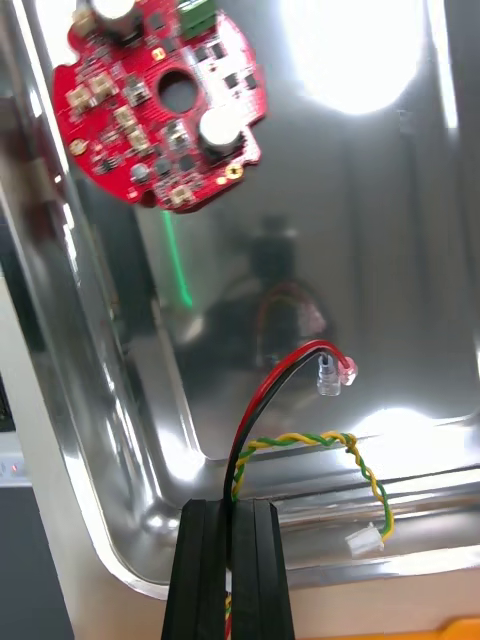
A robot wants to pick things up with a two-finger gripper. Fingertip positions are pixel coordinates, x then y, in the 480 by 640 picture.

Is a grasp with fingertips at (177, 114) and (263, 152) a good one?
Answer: Yes

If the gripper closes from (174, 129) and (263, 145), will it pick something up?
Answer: Yes

